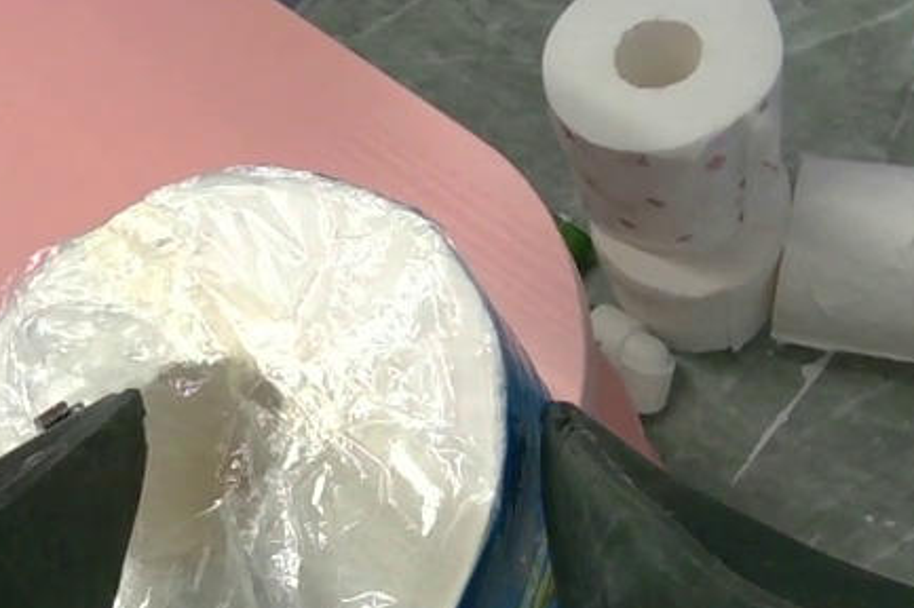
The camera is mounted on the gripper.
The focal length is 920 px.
Prompt: If I wanted my jaws lined up with the plain white roll near (898,229), how far would I slide sideways?
Response: 28 centimeters to the right, roughly.

Prompt: Would the plain white roll near (898,229) remain out ahead of the end effector after it moves 10 centimeters forward?
Response: yes

